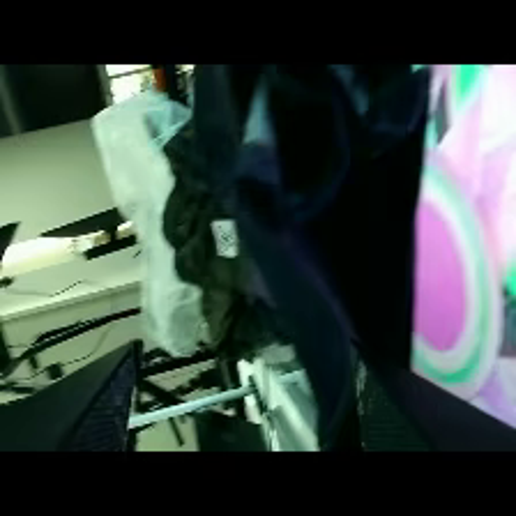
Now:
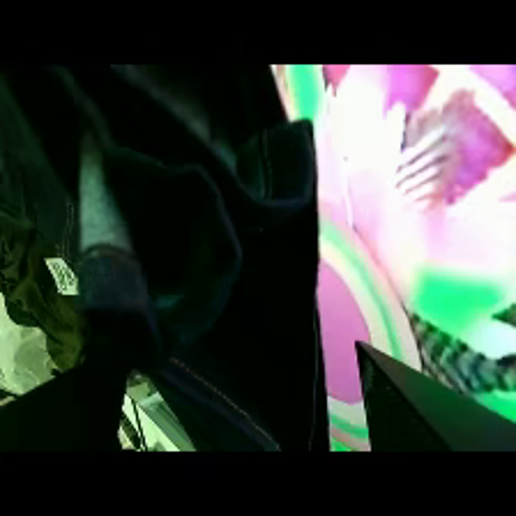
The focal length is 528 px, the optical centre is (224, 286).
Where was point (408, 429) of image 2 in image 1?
on the gripper
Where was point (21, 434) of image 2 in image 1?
on the gripper
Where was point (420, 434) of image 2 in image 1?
on the gripper
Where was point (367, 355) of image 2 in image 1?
on the gripper
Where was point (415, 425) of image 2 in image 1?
on the gripper
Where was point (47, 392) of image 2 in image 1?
on the gripper
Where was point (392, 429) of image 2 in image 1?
on the gripper
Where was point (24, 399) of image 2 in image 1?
on the gripper
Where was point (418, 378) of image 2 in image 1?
on the gripper
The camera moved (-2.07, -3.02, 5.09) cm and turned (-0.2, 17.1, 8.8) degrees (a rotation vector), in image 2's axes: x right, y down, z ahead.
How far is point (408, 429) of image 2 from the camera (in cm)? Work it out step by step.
Match in image 1: it moves with the camera, so can't triangulate
Estimated depth ≈ 12.8 cm
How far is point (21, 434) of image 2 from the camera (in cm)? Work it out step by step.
Match in image 1: it moves with the camera, so can't triangulate
Estimated depth ≈ 10.5 cm
